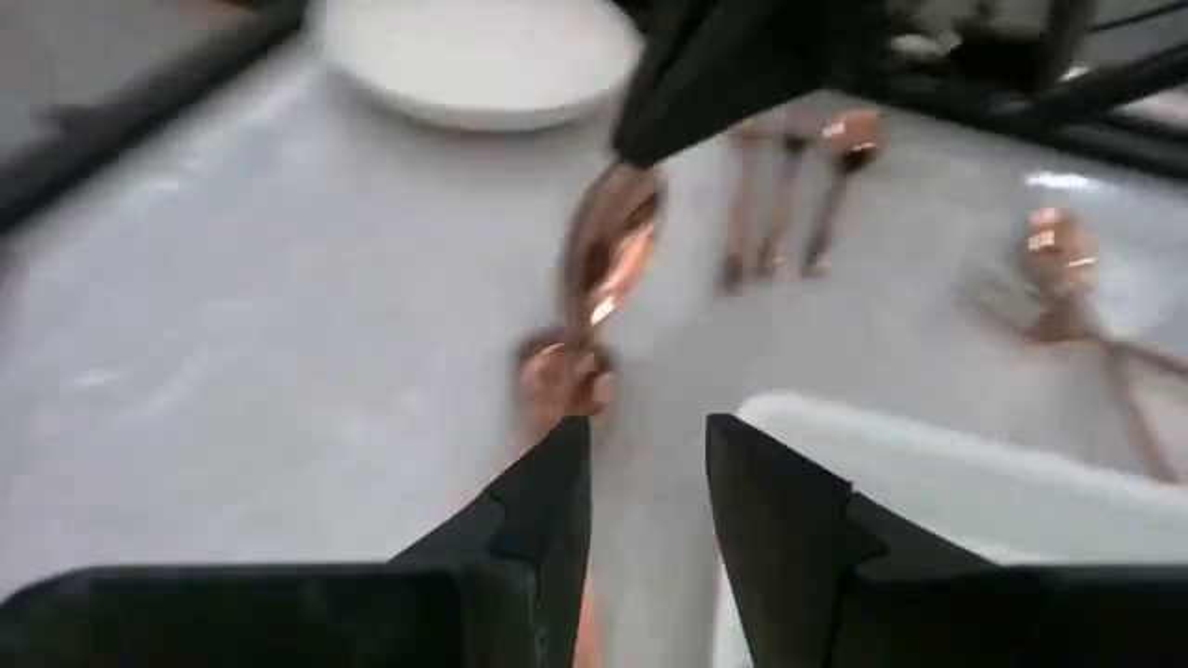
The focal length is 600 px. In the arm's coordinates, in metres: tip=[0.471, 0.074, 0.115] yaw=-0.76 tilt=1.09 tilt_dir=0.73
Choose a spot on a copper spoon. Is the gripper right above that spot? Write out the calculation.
Copper spoon: at (851, 132)
Going straight down, the gripper lands at: (580, 634)
Gap right in the picture: about 0.171 m
Gap up in the picture: about 0.308 m
Picture right, in the arm's axes = (cos(yaw), sin(yaw)) = (cos(-0.76), sin(-0.76)) = (0.725, -0.689)
Picture up, in the arm's axes = (-sin(yaw), cos(yaw)) = (0.689, 0.725)
Move = gap right * picture right + gap up * picture up = 0.171 * (0.725, -0.689) + 0.308 * (0.689, 0.725) = (0.336, 0.105) m
New position = tip + move = (0.471, 0.074) + (0.336, 0.105) = (0.807, 0.179) m
Distance to move = sqrt(0.336^2 + 0.105^2) = 0.352 m
Lined up (within 0.02 m)? 0.352 >= 0.02, so no
